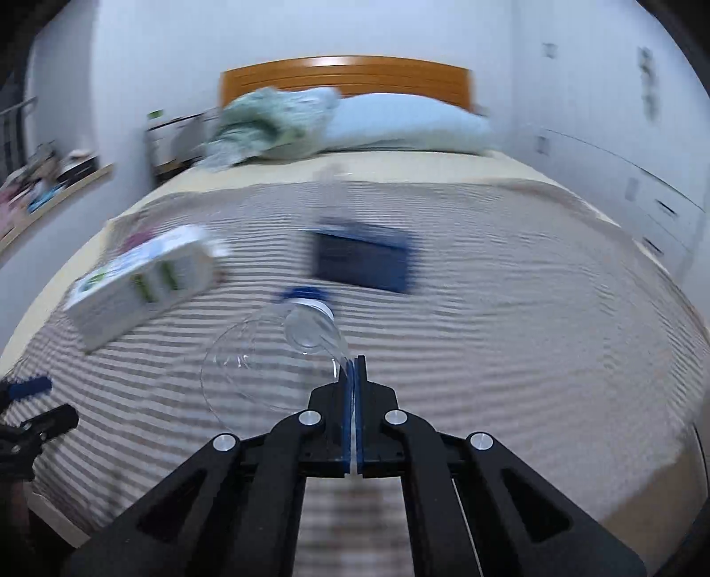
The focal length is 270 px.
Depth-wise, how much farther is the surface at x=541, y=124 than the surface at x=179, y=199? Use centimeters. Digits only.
71.4
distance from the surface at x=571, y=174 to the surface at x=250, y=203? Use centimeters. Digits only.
171.5
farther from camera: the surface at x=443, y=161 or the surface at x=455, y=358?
surface at x=443, y=161
